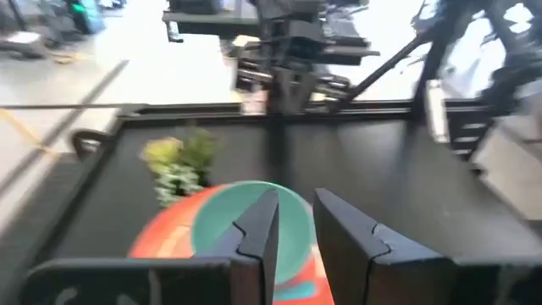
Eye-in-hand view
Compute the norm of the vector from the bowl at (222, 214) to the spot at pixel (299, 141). 29 centimetres
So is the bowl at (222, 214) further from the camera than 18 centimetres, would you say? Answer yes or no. Yes
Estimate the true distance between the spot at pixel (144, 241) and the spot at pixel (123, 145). 29 centimetres
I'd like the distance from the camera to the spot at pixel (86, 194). 46 centimetres
